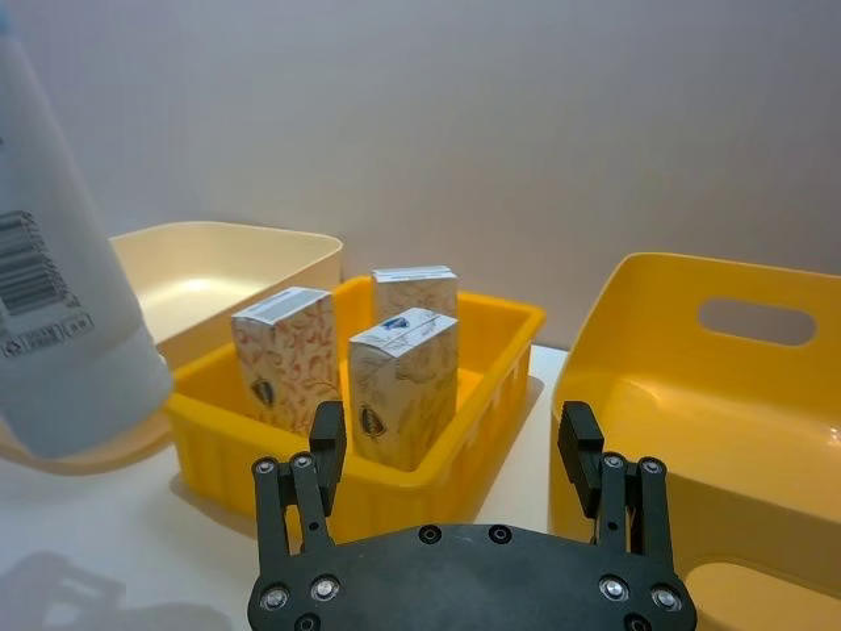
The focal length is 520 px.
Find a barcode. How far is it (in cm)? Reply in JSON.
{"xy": [30, 281], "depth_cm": 14.5}
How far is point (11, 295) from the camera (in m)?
0.143
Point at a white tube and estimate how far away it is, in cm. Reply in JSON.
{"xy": [83, 371], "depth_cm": 15.9}
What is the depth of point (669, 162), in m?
0.423
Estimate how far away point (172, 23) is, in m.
0.570
